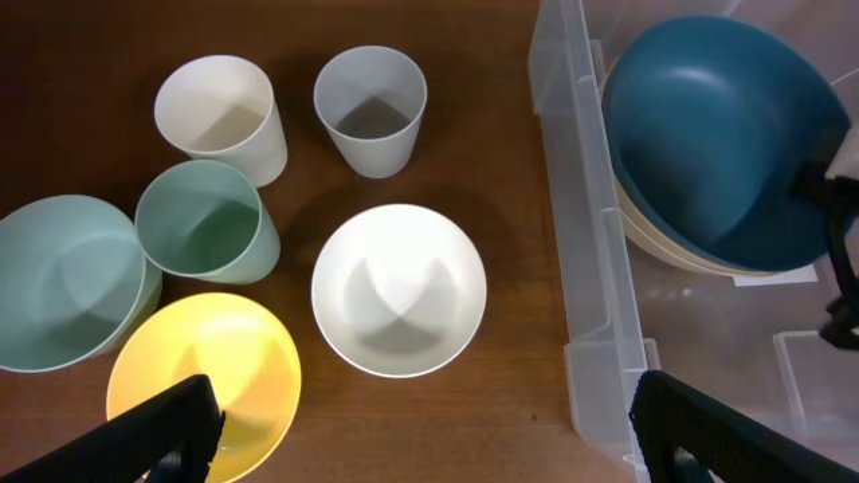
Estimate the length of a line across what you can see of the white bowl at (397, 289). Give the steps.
Physical size ≈ 12.2 cm
Opposite edges: (312, 291), (486, 291)
Size in the image = 486 - 312 = 174 px
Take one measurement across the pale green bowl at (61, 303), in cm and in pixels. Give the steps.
Physical size ≈ 11.9 cm
Opposite edges: (79, 195), (79, 361)
Size in the image = 361 - 195 = 166 px
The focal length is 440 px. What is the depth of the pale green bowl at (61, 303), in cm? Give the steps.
Depth = focal length × physical size / size in the image = 440 × 11.9 / 166 = 31.5 cm
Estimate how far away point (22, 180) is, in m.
0.356
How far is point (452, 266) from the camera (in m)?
0.343
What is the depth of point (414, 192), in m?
0.369
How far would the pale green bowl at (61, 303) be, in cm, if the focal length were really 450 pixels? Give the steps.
Depth = focal length × physical size / size in the image = 450 × 11.9 / 166 = 32.3 cm
